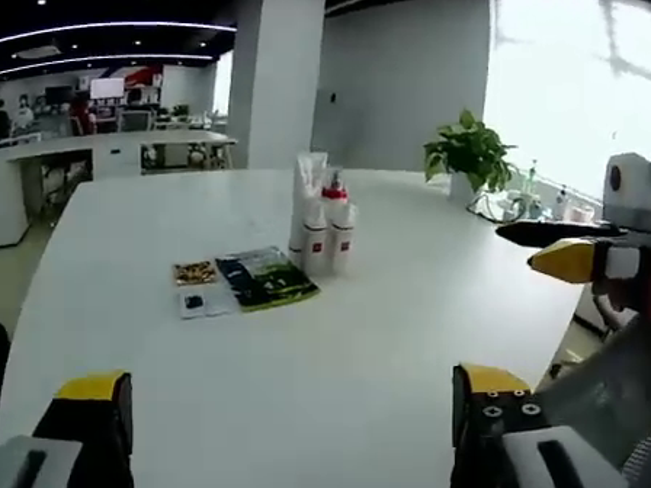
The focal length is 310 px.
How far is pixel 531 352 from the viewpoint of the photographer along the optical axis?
0.348m

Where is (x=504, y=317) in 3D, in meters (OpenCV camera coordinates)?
(0.293, 0.118, 0.427)

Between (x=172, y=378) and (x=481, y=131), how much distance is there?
1273 millimetres

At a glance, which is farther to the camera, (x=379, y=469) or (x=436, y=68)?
(x=436, y=68)

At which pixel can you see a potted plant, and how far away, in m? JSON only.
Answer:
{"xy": [470, 150], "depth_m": 1.060}

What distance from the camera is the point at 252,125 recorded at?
2.619m

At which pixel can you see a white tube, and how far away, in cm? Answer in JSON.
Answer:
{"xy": [307, 182], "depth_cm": 44.1}

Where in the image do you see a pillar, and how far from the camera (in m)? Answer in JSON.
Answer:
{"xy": [276, 68], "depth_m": 2.511}

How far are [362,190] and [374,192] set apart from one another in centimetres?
4.3

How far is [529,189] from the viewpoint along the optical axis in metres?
1.213

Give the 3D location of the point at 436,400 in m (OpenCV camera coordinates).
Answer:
(0.119, 0.161, 0.275)

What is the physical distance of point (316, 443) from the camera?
0.720ft

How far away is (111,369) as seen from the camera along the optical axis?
9.22 inches

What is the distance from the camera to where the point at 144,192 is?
0.757m

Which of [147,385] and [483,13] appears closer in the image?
[147,385]

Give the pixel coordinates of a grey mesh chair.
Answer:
(637,404)

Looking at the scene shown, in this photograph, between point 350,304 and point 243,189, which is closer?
point 350,304

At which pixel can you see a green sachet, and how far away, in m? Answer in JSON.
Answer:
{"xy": [268, 278], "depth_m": 0.449}

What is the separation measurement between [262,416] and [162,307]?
0.199m

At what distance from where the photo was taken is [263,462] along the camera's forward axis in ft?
0.637

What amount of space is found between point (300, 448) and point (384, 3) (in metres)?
3.835

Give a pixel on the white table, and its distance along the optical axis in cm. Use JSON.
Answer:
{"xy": [244, 375], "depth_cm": 27.7}

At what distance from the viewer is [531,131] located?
1964 millimetres
